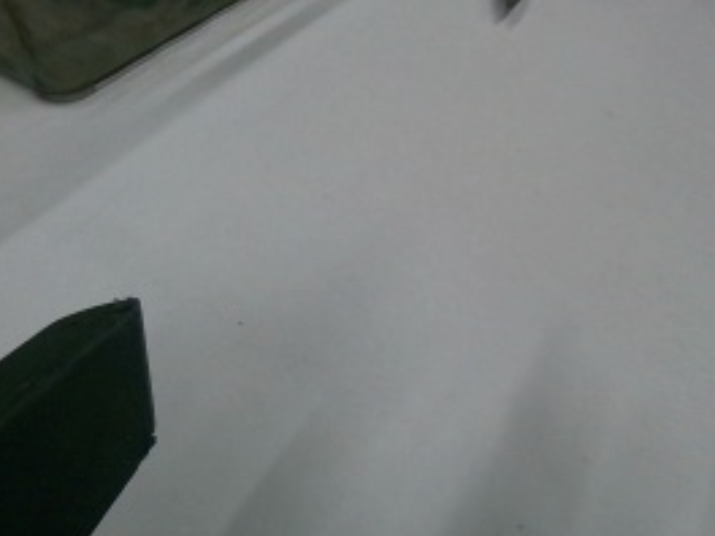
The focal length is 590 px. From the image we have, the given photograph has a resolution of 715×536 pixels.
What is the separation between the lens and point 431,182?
190mm

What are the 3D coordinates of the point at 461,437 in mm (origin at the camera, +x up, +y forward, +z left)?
(-40, 136, -25)

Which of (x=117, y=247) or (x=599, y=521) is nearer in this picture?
(x=599, y=521)

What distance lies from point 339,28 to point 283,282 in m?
0.133

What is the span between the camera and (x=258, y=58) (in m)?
0.224

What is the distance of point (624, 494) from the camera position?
131 mm

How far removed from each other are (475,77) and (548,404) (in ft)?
0.460

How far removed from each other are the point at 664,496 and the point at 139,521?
0.381ft

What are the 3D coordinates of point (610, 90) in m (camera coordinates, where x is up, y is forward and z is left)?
(0.073, 0.237, -0.104)

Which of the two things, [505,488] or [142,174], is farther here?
[142,174]

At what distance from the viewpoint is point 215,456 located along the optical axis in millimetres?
129

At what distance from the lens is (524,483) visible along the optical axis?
131mm

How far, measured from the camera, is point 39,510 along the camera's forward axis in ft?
0.206

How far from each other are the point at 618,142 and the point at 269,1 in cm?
15.3

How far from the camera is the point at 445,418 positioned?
0.456ft

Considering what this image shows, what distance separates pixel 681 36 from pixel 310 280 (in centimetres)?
22.9

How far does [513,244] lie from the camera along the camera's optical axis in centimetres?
17.7

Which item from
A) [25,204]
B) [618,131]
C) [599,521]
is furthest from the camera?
[618,131]

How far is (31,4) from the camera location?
0.173 metres

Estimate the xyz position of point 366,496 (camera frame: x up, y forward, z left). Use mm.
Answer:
(-50, 126, -2)

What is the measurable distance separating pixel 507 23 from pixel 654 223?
0.405 feet

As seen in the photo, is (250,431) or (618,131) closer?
(250,431)

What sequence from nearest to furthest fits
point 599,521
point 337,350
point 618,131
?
point 599,521, point 337,350, point 618,131
